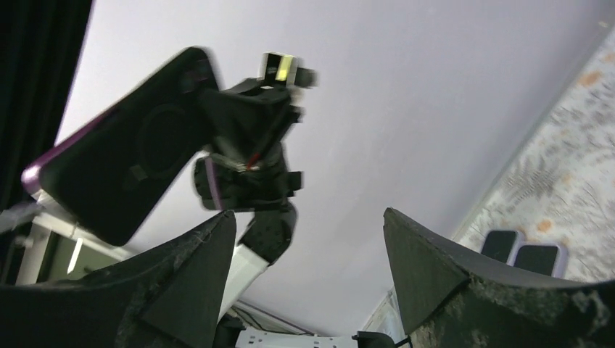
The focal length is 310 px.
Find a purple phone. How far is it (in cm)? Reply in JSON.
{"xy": [103, 175], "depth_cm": 17.9}
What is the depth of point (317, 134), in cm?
71.1
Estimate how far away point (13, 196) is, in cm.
211.4
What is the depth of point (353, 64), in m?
0.662
